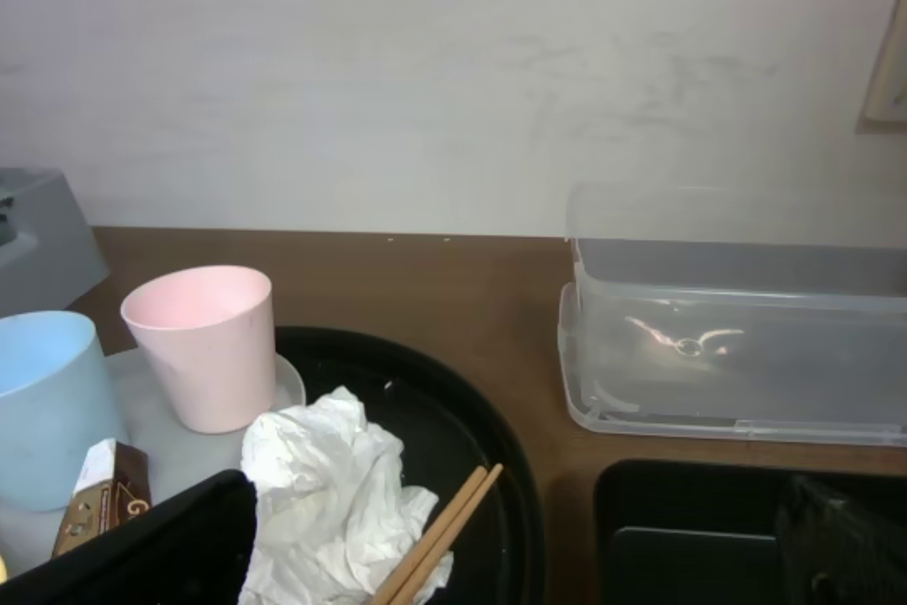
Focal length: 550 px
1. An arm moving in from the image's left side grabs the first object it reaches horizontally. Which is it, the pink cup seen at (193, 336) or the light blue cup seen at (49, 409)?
The light blue cup.
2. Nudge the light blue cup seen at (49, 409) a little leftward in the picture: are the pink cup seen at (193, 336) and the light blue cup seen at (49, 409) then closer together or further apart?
Further apart.
